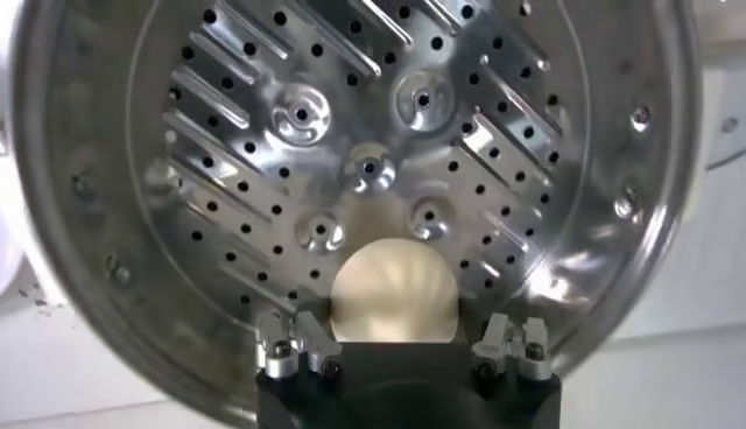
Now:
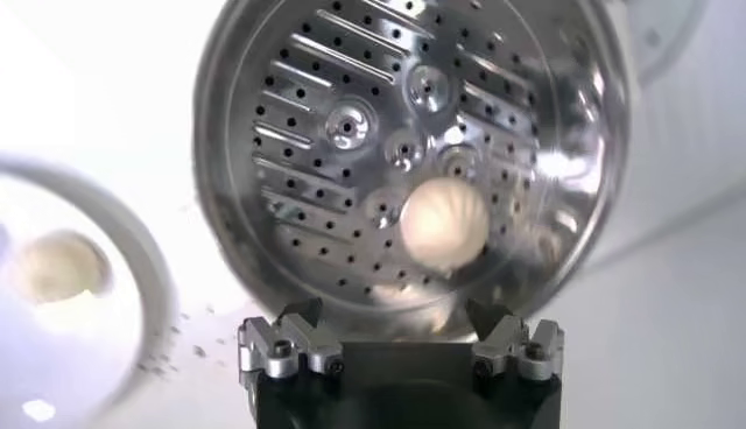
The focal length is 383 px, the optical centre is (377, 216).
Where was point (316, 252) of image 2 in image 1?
[220, 256]
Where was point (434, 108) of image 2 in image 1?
[423, 128]
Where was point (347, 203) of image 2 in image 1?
[275, 209]
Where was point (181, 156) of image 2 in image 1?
hidden
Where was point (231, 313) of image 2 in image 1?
hidden
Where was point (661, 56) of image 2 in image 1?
[732, 148]
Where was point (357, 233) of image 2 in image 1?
[278, 249]
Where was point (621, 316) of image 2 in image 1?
[570, 408]
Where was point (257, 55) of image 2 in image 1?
out of view
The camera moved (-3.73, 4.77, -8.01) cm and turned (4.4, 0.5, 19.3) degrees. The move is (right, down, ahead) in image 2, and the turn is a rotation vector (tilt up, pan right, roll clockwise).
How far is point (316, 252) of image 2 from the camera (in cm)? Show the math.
In image 1: (220, 256)
Lens distortion: small
Corrected for the turn = (220, 256) rotated by (-4.4, -0.5, -19.3) degrees = (241, 337)
Parallax in y = 337 - 252 = 85 px
Pixels from centre = 337 - 216 = 121 px
Depth = (focal length × move down - pixels from centre × move ahead) / parallax = (383 × 4.77 - 121 × (-8.01)) / 85 = (1826.91 - (-969.21)) / 85 = 2796.12 / 85 = 32.9 cm
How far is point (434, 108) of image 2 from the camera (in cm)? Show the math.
In image 1: (423, 128)
Lens distortion: small
Corrected for the turn = (423, 128) rotated by (-4.4, -0.5, -19.3) degrees = (393, 149)
Parallax in x = 393 - 434 = -41 px
Pixels from centre = 393 - 377 = 16 px
Depth = (focal length × move right - pixels from centre × move ahead) / parallax = (383 × (-3.73) - 16 × (-8.01)) / (-41) = (-1428.59 - (-128.16)) / (-41) = -1300.43 / (-41) = 31.7 cm
